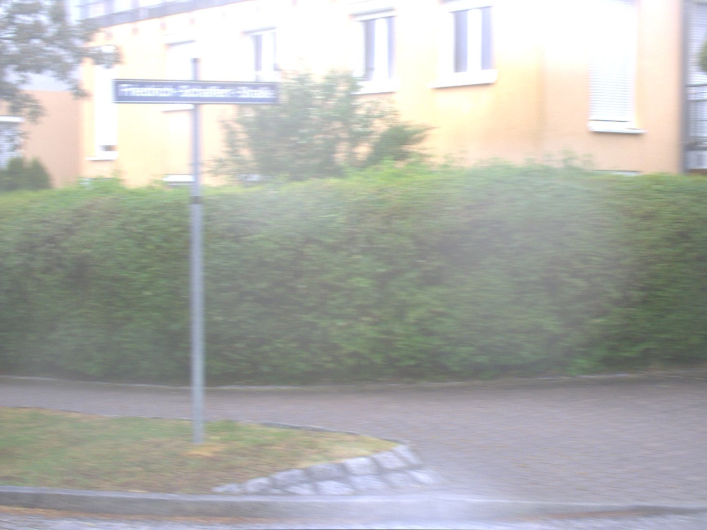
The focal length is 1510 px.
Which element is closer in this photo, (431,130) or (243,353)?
(243,353)

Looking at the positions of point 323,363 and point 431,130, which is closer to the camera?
point 323,363

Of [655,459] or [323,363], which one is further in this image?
[323,363]

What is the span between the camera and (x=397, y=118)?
20412mm

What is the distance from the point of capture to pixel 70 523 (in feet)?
27.9

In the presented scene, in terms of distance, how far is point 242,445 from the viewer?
967 centimetres

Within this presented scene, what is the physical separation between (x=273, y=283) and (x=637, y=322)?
3888 mm

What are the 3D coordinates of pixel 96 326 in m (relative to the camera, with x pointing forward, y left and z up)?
(18.29, 3.10, -0.73)

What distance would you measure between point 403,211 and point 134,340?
414 centimetres

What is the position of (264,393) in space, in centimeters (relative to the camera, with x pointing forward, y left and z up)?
(1593, 94, -135)

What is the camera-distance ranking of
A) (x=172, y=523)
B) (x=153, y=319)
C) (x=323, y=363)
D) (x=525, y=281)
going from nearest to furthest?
(x=172, y=523) → (x=525, y=281) → (x=323, y=363) → (x=153, y=319)

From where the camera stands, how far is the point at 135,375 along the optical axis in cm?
1834

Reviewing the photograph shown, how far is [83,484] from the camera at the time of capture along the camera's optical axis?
8993 mm

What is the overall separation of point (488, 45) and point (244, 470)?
1444cm

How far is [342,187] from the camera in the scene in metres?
16.3

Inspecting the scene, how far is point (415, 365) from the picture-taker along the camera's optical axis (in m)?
15.5

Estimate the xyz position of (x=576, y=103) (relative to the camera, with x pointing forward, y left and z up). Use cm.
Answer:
(2136, -315, 227)

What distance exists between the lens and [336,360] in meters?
15.8

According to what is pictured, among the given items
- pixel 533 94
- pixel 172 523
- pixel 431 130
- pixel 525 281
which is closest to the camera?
pixel 172 523

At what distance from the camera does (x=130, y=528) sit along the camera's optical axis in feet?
26.9

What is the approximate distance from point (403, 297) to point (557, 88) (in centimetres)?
675

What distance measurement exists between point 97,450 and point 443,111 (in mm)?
13938

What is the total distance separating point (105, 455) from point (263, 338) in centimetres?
660
